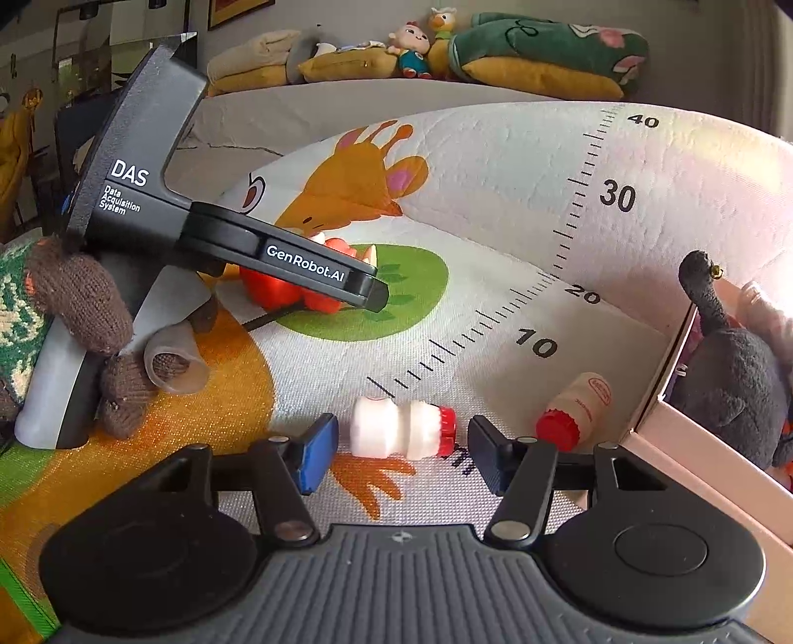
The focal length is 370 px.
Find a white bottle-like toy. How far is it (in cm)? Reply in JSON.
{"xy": [417, 430], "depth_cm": 13.4}
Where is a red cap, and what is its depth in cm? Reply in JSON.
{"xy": [557, 428], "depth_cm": 15.6}
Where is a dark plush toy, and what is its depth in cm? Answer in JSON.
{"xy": [708, 397], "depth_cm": 12.0}
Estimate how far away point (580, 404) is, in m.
0.156
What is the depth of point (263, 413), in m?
0.174
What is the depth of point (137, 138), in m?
0.094
